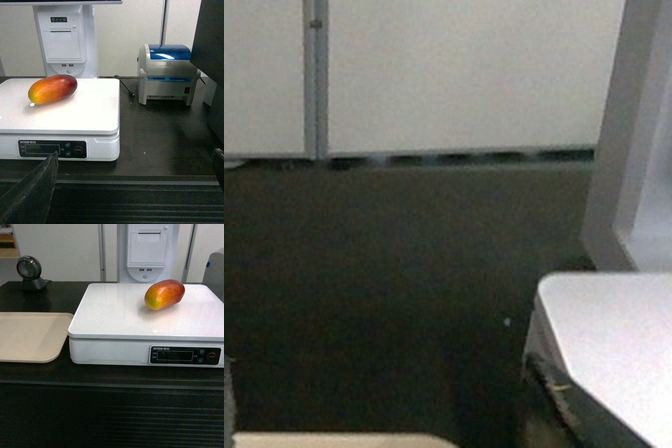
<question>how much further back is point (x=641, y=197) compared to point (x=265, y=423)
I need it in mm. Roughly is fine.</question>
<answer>79 mm</answer>
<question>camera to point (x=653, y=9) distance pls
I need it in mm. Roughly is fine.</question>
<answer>521 mm</answer>
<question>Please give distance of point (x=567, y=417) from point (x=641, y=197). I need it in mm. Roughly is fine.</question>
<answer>492 mm</answer>
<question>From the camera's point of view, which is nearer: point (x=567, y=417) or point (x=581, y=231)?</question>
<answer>point (x=567, y=417)</answer>
